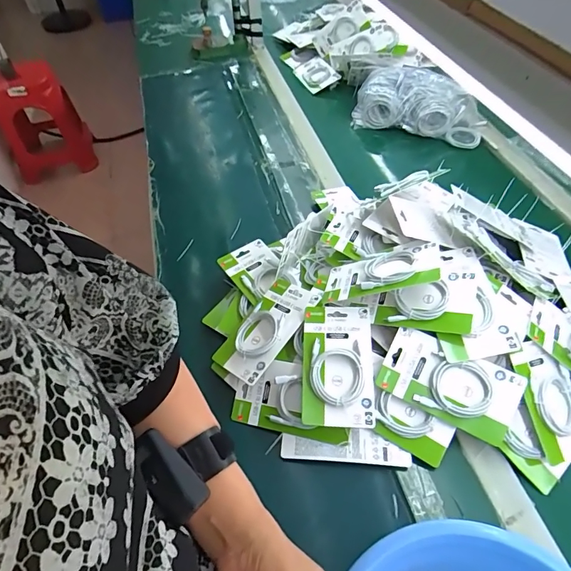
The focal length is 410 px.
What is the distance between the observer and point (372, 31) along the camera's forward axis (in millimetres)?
1358

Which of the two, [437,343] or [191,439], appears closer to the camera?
[191,439]

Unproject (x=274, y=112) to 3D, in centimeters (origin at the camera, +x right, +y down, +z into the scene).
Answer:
(-3.3, -51.8, 123.8)

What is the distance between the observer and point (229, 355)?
0.68 meters

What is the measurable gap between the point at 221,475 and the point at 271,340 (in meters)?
0.32

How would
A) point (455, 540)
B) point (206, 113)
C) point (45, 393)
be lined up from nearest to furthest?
1. point (45, 393)
2. point (455, 540)
3. point (206, 113)

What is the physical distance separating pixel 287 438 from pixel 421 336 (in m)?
0.25

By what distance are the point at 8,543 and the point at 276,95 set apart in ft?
4.40

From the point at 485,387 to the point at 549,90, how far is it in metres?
0.38

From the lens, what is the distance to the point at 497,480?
566mm

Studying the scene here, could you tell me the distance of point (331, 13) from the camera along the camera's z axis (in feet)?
4.78

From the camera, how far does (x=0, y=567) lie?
0.492 ft

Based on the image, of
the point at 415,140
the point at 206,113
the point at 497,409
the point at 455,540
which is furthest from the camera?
the point at 206,113

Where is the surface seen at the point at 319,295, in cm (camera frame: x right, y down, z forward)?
(5.6, 1.7, 68.2)

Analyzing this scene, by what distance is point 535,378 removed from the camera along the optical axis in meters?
0.60

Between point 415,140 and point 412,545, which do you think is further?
point 415,140

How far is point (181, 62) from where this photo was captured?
1460 millimetres

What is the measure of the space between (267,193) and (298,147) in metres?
0.18

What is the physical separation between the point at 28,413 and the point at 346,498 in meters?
0.49

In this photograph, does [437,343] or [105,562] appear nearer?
[105,562]

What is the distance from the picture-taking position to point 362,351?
0.62 m

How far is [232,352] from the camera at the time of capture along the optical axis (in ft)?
2.21

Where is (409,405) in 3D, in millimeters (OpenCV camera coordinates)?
(180, 174, 598)
